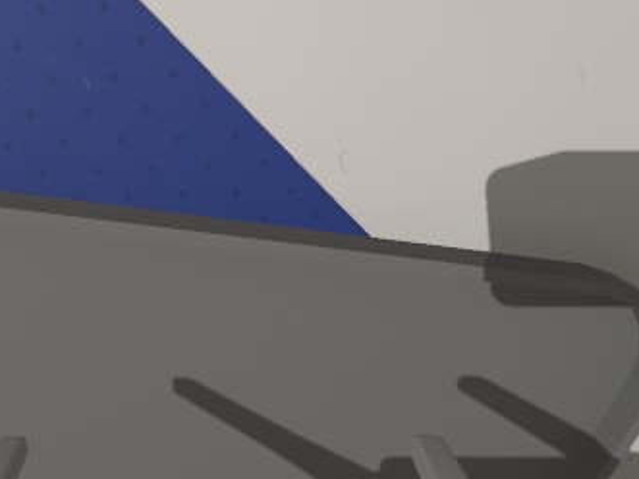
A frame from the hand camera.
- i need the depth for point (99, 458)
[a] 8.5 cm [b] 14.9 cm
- b
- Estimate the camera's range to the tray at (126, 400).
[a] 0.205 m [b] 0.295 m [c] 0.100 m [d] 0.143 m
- d
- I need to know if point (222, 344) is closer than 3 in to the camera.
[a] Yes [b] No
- b
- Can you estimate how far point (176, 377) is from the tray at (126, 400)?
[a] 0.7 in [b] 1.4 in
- a
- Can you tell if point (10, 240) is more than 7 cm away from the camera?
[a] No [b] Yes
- b
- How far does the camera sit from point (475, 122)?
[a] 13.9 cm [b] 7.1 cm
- a
